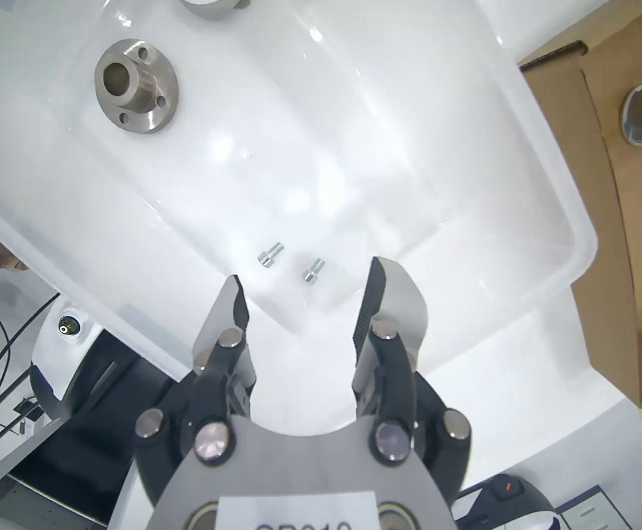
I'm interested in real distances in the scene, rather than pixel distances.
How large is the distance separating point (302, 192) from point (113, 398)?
26.63 inches

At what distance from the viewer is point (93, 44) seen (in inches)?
5.83

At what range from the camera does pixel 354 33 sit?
14.9 centimetres

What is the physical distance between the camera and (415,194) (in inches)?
7.45

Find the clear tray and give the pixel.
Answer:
(551, 150)

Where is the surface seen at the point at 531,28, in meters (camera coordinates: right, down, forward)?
(0.152, -0.164, 0.142)

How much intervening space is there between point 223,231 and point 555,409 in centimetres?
43.3

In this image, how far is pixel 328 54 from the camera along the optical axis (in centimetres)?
15.5

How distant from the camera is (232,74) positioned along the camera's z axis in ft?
0.52

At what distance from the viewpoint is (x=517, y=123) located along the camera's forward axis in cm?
16.4

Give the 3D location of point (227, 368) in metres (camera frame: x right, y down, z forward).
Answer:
(-0.026, 0.032, 0.076)

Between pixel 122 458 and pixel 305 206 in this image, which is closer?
pixel 305 206

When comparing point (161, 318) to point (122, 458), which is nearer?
point (161, 318)

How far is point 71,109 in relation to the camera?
6.46 inches

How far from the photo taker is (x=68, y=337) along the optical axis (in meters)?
0.51

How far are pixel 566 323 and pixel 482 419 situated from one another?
14.7 centimetres

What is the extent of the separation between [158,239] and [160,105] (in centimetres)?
10.3

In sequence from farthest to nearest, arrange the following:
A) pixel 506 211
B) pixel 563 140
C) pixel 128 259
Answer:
pixel 128 259 > pixel 506 211 > pixel 563 140
